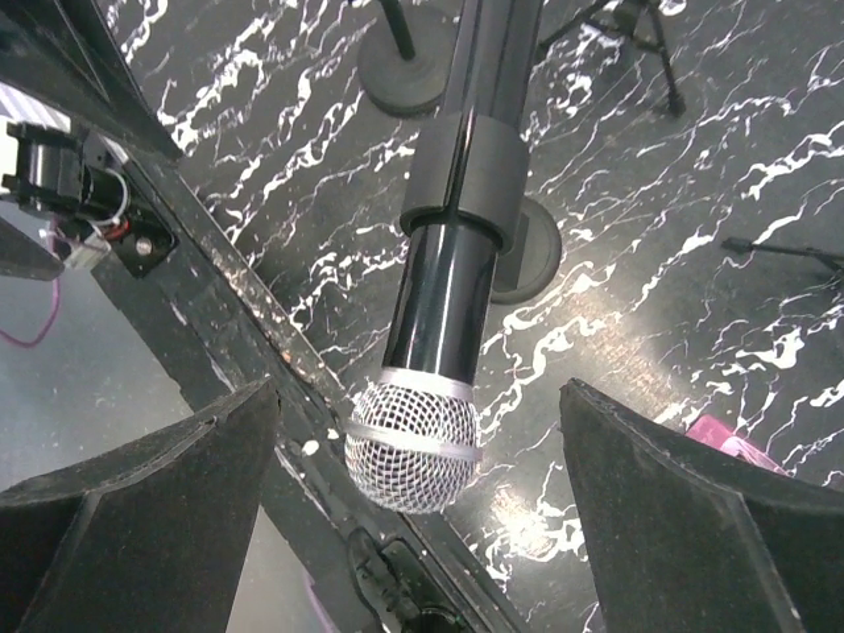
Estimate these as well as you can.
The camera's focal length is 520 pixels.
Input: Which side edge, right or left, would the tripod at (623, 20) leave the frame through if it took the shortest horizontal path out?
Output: right
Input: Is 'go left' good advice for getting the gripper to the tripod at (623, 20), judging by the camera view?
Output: no
